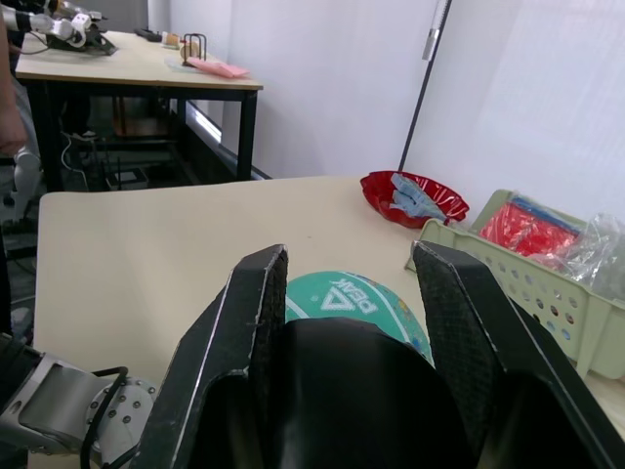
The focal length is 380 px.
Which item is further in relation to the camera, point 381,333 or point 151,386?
point 151,386

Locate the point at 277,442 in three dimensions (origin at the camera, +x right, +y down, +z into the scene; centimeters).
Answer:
(-0.6, 3.5, 6.3)

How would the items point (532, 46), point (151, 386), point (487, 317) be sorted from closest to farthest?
point (487, 317) → point (151, 386) → point (532, 46)

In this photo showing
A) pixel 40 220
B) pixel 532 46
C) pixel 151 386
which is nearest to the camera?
pixel 151 386

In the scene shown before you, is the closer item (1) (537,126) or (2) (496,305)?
(2) (496,305)

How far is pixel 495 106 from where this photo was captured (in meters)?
0.89

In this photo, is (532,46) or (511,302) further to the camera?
(532,46)

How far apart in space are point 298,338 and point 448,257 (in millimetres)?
35

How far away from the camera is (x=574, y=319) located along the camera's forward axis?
47.4 centimetres

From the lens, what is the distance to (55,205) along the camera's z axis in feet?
2.19

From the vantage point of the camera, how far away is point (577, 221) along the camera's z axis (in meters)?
0.65

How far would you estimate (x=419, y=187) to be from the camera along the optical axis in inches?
35.33

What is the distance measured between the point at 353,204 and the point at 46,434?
665mm

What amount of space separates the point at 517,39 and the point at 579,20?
0.12 m

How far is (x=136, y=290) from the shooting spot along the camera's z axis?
1.681 ft

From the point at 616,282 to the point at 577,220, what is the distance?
0.618 feet

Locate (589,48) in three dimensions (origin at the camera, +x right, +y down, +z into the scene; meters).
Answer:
(0.532, -0.354, 0.723)

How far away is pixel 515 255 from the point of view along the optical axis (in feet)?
1.66

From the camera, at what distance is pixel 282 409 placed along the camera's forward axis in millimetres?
66

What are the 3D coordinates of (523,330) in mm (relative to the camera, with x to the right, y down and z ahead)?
(34, 16, 61)

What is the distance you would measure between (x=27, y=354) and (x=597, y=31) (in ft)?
3.24

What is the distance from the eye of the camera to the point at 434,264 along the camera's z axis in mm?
83
